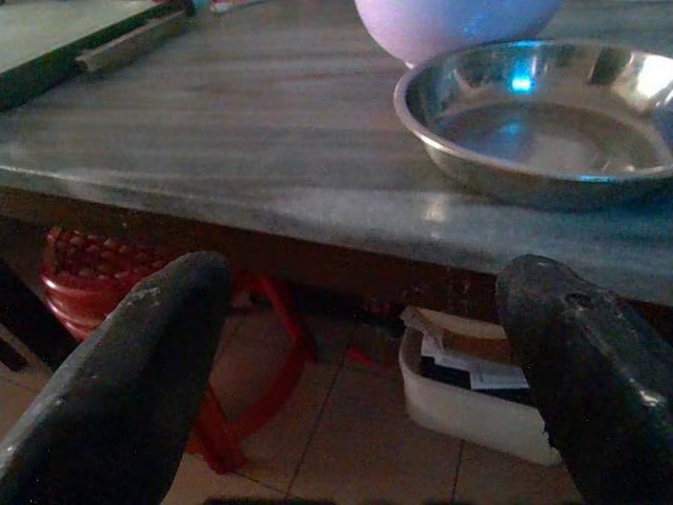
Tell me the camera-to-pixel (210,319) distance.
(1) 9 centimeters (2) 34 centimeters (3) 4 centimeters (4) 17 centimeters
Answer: (1) 9 centimeters
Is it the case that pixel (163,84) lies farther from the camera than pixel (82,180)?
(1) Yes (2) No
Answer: (1) Yes
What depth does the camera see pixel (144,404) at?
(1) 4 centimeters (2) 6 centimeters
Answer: (2) 6 centimeters
